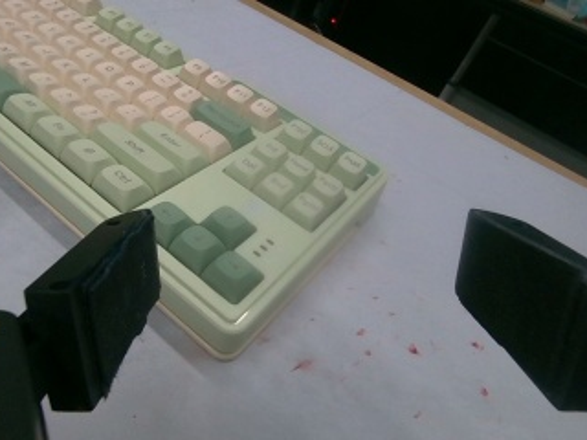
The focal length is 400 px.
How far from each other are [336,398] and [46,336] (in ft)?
0.425

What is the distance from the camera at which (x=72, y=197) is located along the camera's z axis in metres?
0.171

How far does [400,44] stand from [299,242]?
5.778ft

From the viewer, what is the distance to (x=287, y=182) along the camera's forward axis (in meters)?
0.205

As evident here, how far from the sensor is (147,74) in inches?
9.42

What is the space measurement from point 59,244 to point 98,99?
3.37 inches

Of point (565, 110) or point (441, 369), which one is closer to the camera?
point (441, 369)

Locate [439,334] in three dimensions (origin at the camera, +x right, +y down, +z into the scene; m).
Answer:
(0.075, 0.059, 0.209)

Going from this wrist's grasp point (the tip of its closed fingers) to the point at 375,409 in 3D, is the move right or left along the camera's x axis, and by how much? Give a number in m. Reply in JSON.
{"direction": "right", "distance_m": 0.030}

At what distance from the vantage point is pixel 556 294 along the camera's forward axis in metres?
0.073

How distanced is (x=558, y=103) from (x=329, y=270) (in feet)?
5.216

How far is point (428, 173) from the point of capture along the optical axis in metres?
0.333

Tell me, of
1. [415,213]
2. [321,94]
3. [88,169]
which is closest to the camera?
[88,169]

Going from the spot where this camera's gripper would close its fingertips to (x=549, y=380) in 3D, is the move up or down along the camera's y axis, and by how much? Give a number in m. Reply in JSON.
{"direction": "down", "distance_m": 0.023}

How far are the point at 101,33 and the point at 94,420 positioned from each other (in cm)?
23.8

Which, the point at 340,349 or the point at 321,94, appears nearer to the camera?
the point at 340,349

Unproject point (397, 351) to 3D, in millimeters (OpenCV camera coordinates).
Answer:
(49, 63, 192)

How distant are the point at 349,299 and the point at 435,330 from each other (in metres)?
0.048

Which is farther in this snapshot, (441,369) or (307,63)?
(307,63)

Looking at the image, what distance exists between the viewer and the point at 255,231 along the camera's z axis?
0.607 feet

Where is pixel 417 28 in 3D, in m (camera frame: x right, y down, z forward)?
(0.503, -0.783, 1.642)

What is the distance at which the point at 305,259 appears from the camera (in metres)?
0.183

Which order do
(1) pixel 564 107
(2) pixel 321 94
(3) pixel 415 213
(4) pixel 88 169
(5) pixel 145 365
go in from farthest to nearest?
(1) pixel 564 107 > (2) pixel 321 94 > (3) pixel 415 213 > (4) pixel 88 169 > (5) pixel 145 365

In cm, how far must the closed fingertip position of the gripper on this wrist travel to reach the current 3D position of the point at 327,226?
8.9

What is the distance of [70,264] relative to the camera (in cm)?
6.9

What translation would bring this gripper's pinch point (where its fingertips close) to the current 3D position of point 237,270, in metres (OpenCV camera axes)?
(-0.026, 0.014, 0.046)

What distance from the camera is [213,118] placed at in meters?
0.225
